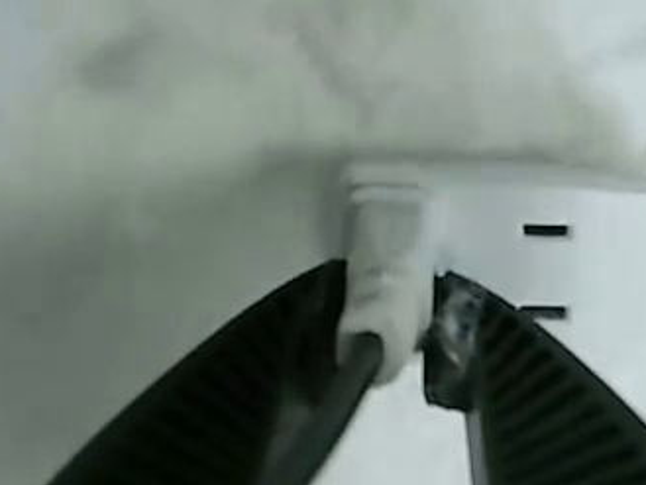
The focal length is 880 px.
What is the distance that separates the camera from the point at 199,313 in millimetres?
163

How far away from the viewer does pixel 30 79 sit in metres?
0.155

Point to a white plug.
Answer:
[385,242]

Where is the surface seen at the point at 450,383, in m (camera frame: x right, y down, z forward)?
(0.018, 0.019, 0.122)

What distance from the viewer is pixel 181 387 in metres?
0.110

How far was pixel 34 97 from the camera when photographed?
0.156m

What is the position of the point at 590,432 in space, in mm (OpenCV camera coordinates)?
(30, 22, 100)

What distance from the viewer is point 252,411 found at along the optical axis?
0.107 metres

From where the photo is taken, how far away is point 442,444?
16.7cm

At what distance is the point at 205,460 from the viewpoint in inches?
3.94

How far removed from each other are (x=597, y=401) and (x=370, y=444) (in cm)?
6.9

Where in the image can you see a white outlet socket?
(560,230)

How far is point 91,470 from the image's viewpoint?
0.321 feet
